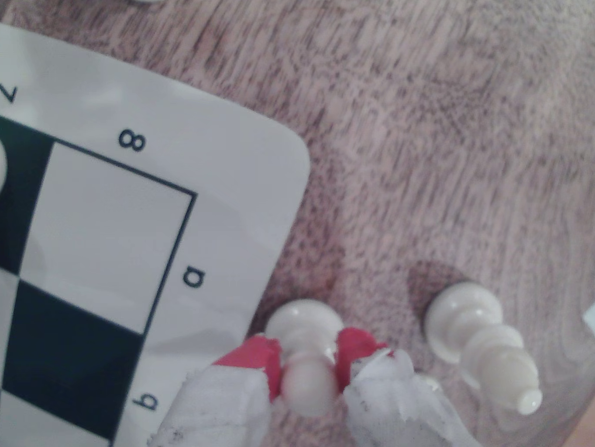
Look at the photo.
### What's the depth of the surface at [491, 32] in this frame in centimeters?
The camera is 11.8 cm from the surface at [491, 32].

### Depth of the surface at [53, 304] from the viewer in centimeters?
I'd estimate 12.3 cm.

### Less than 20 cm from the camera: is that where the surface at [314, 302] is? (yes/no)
Yes.

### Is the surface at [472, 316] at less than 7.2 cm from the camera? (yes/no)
No.

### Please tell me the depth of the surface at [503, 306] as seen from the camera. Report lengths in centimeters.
13.2 cm or so.

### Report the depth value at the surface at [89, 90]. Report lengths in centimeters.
Roughly 11.4 cm from the viewpoint.

